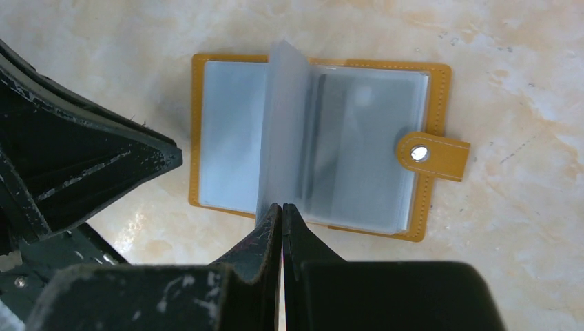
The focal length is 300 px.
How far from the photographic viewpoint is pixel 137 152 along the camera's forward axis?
0.540 ft

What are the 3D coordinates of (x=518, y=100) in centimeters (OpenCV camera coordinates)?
(12.3, -3.6, 16.0)

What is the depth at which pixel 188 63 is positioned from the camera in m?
0.202

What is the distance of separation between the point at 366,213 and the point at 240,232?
8.8cm

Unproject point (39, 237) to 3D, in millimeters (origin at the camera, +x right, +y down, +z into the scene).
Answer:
(-118, 33, 137)

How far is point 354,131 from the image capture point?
181 mm

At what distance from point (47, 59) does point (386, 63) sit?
252mm

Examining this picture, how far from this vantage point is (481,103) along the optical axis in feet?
0.539

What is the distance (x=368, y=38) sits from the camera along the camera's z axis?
0.569 feet

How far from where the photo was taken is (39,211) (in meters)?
0.133

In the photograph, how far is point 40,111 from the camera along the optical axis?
122 millimetres

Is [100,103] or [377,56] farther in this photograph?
[100,103]

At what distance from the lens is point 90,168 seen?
0.150 metres

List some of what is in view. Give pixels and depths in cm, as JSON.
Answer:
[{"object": "card holder", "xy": [227, 152], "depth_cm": 20.2}]

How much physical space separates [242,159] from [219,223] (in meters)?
0.052

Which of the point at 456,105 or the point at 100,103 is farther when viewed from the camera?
the point at 100,103

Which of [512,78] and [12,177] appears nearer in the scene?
[12,177]

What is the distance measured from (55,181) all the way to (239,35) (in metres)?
0.131
